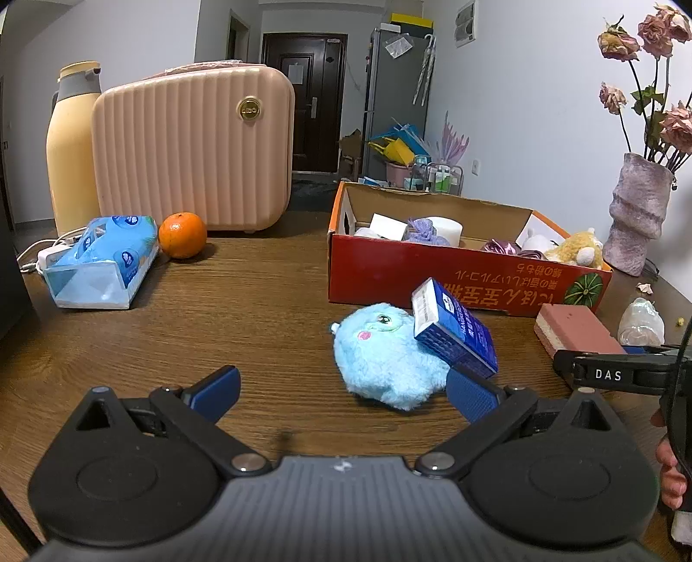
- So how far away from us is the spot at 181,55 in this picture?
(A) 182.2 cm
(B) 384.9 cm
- (A)
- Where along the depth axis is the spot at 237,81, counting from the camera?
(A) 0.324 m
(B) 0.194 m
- (A)
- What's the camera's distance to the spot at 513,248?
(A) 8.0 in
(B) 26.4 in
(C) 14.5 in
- (C)
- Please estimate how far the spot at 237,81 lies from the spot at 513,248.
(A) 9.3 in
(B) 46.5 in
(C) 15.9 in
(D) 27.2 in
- (C)
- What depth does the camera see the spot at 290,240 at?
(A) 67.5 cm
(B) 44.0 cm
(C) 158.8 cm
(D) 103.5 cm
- (B)
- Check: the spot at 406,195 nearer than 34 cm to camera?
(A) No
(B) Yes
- (A)
